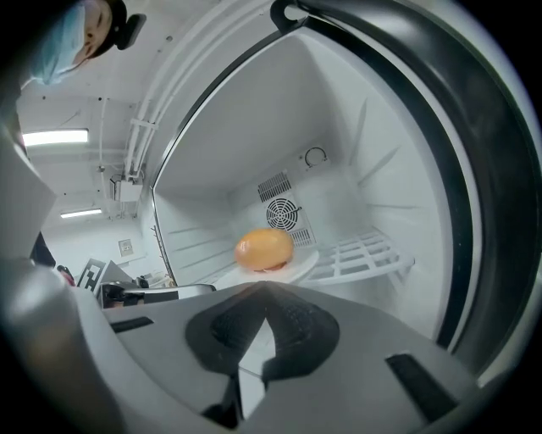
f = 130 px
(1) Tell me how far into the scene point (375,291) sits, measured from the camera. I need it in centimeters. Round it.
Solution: 21 centimeters
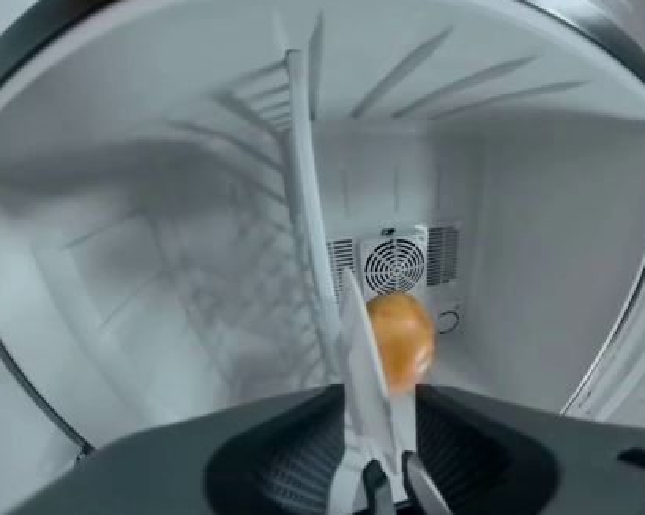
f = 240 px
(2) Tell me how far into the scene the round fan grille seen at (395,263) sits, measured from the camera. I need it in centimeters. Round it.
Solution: 29 centimeters
